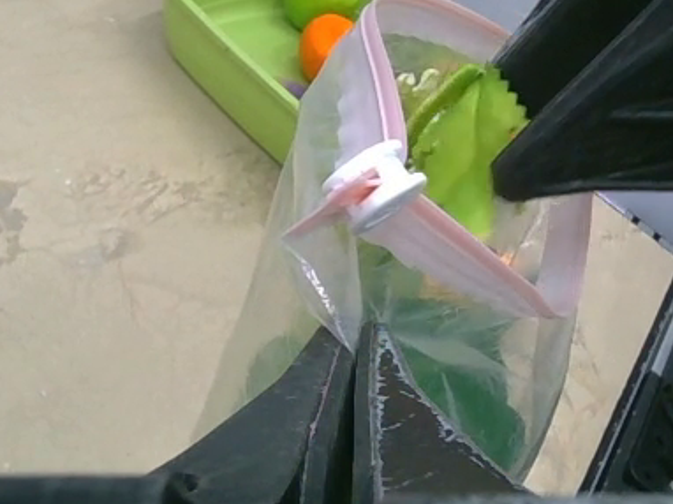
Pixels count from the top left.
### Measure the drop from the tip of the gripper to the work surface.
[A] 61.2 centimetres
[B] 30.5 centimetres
B

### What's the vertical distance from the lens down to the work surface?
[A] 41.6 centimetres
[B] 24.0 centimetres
A

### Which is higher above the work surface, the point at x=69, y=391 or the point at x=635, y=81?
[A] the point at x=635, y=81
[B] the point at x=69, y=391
A

